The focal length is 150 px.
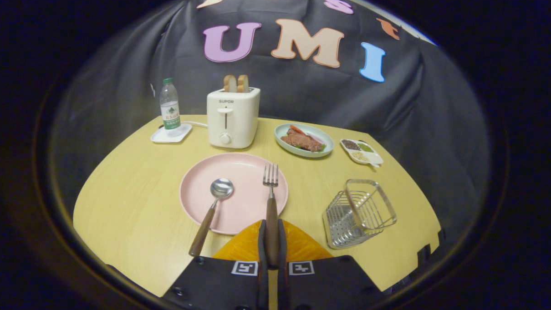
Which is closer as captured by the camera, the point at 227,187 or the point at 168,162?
the point at 227,187

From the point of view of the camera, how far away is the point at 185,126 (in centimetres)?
47.8

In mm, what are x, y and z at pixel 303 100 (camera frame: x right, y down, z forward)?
(148, -329, 723)

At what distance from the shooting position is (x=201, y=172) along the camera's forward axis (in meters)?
0.29

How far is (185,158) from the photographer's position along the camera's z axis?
13.49 inches

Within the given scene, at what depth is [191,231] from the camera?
185 mm

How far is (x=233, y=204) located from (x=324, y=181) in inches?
8.87

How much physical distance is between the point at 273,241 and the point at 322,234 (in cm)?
16.7

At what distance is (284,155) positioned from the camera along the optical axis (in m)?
0.43

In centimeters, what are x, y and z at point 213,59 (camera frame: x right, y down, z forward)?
(-31.4, -57.3, 56.1)

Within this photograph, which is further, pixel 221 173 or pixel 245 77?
pixel 245 77

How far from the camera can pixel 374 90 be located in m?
0.65

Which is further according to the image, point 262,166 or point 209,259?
point 262,166

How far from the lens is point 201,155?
14.44 inches

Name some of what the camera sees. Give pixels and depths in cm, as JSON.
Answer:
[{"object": "small divided condiment dish", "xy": [361, 151], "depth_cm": 50.5}]

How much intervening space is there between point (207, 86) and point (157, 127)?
36.1 cm

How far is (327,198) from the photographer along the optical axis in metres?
0.30

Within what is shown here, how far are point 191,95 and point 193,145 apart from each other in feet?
1.64
